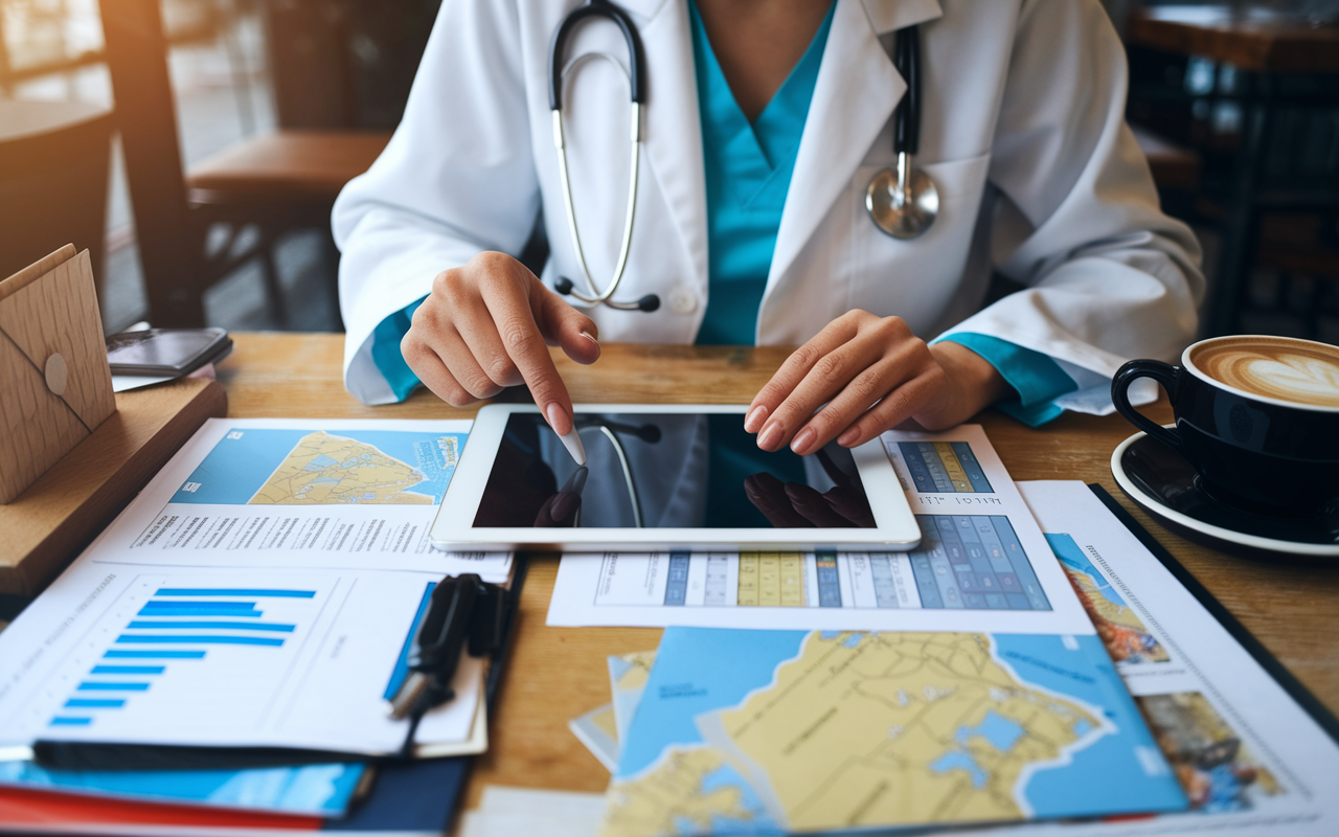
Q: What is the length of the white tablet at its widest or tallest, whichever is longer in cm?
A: 24 cm or so.
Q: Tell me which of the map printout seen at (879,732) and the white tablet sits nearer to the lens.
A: The map printout, I think.
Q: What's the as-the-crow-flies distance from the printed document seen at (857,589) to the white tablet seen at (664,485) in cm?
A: 12 cm or so.
